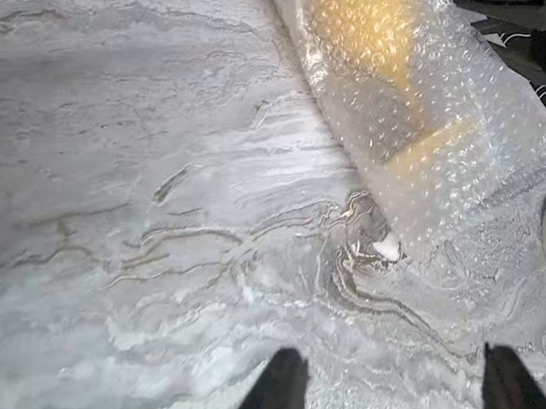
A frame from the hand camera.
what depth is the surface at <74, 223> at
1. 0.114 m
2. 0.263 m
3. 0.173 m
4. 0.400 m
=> 2
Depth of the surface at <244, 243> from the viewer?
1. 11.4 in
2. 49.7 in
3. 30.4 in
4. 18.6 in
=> 1
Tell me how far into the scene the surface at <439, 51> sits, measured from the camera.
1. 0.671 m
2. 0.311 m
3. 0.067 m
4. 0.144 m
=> 2
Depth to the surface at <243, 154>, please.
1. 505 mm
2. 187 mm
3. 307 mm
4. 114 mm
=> 3
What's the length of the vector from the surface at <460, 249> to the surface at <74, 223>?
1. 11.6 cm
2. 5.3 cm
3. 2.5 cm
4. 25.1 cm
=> 4
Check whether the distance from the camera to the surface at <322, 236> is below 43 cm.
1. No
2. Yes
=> 2
